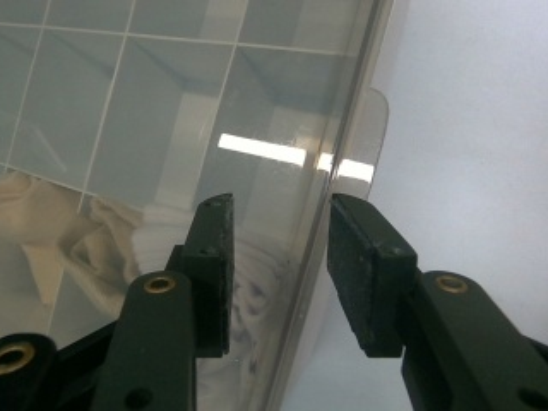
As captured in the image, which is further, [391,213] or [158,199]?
[158,199]

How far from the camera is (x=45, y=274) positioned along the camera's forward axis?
0.202 m

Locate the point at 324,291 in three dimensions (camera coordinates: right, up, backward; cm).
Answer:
(2.5, -4.4, -18.9)

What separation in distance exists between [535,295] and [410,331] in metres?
0.123

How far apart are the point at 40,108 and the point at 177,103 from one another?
7.7 cm

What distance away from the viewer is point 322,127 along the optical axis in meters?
0.187

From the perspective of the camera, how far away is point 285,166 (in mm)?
189

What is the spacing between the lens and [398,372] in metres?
0.175

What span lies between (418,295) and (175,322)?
0.045 m

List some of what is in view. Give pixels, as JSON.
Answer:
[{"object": "lid", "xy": [103, 84]}]

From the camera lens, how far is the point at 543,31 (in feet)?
0.554

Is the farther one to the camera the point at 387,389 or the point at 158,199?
the point at 158,199

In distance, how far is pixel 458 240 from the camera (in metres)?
0.172

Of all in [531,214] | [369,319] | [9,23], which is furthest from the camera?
[9,23]

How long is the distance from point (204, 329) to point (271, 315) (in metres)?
0.041

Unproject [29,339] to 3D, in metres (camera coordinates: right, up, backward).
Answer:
(-0.040, -0.022, -0.059)

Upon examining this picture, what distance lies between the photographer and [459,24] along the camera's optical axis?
0.180 metres

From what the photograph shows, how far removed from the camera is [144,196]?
20.6 centimetres
